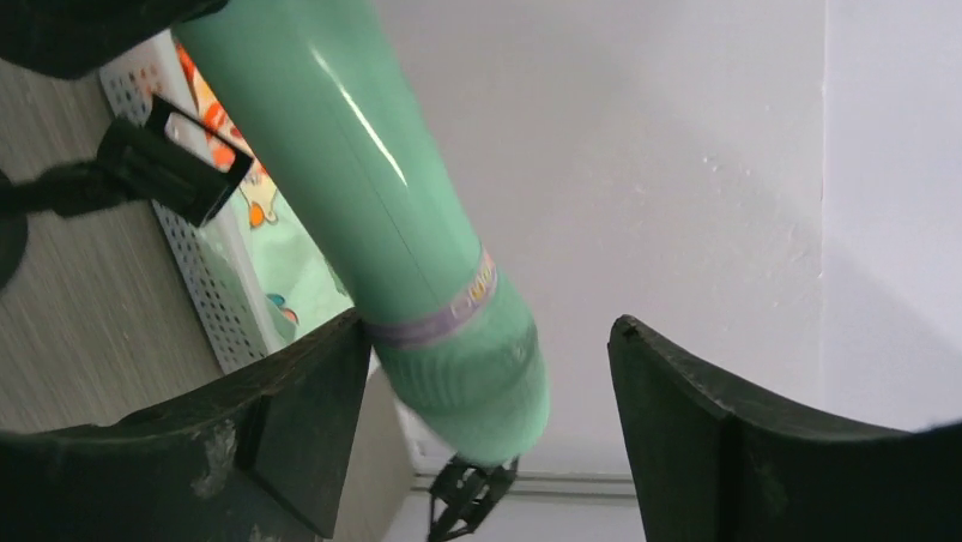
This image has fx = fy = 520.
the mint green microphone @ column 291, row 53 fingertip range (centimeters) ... 8.9
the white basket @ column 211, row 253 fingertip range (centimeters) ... 32.3
